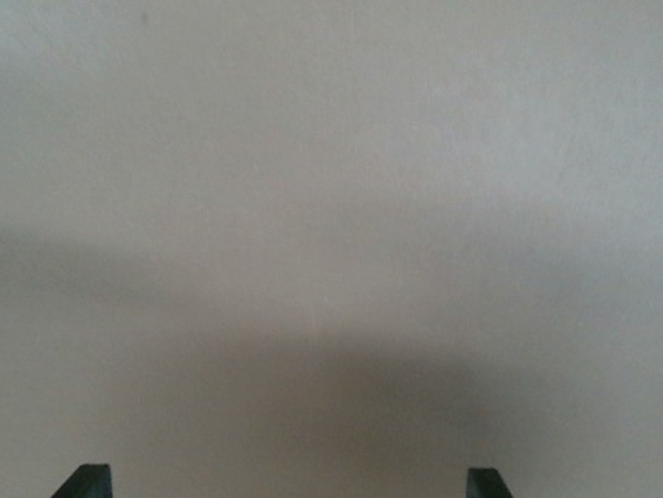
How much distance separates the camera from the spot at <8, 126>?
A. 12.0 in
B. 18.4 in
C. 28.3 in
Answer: A
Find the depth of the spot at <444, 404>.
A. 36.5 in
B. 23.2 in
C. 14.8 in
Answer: C
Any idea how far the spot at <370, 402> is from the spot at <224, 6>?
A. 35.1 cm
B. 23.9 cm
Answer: B
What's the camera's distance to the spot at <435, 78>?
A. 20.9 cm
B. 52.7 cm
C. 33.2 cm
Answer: C
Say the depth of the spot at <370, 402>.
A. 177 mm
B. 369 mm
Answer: B
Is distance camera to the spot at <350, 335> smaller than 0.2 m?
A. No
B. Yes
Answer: A
